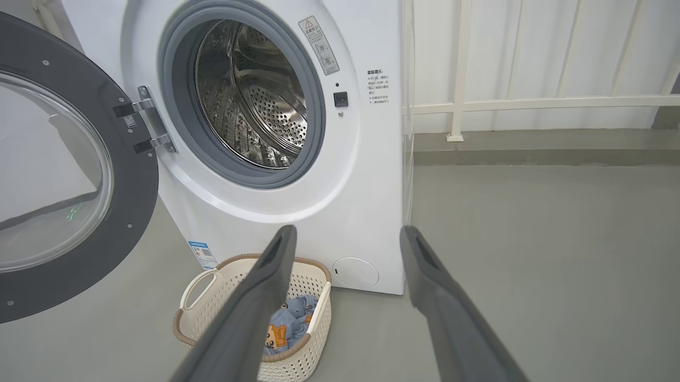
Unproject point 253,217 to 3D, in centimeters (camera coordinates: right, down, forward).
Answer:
(-18.7, 6.0, 57.5)

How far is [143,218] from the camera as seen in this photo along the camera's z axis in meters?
0.51

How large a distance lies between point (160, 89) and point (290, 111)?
355 mm

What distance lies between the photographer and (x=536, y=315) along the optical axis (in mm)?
515

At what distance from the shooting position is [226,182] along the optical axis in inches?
22.00

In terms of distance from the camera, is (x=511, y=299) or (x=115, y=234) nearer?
(x=115, y=234)

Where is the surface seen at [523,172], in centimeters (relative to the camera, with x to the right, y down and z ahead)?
(72.6, -7.4, 100.5)

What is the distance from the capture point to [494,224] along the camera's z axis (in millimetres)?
769

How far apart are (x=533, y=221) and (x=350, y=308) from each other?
59.9 centimetres

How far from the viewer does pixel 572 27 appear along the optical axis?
873 millimetres

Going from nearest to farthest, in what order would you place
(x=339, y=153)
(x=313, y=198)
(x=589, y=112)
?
(x=339, y=153) < (x=313, y=198) < (x=589, y=112)

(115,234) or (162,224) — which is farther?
(162,224)

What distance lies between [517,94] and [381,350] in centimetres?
109.5

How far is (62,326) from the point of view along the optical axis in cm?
64.3

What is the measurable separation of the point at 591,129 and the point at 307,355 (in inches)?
54.80

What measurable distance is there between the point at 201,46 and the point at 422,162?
2.974 feet

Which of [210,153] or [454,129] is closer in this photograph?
[210,153]

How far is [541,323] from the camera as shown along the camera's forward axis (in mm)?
499

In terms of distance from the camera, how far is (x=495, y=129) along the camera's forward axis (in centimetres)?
117.5

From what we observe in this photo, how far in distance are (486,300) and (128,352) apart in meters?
0.80

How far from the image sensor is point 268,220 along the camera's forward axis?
1.859 feet

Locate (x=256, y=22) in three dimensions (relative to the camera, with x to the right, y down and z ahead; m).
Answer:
(-0.116, -0.241, 0.366)

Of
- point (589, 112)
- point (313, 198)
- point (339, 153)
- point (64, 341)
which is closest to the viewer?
point (339, 153)
